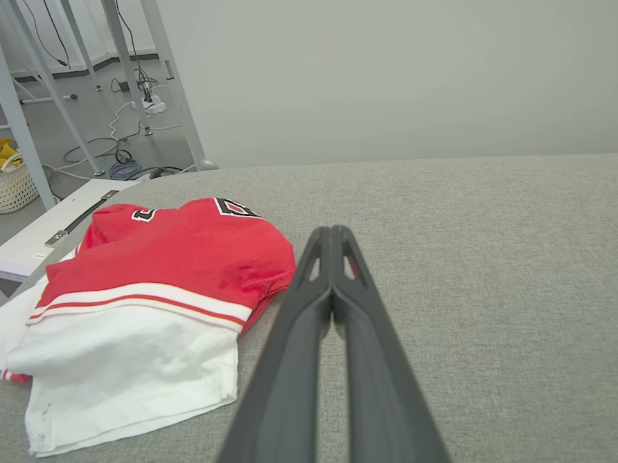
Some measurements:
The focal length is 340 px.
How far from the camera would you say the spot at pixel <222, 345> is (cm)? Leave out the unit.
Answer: 23.4
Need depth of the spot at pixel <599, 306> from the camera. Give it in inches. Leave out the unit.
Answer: 9.4
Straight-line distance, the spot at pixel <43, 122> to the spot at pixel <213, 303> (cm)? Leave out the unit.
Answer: 225.4
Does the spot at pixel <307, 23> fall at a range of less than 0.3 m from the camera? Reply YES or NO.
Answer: NO
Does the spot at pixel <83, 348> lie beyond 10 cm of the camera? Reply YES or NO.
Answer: YES
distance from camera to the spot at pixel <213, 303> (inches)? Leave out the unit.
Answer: 9.5
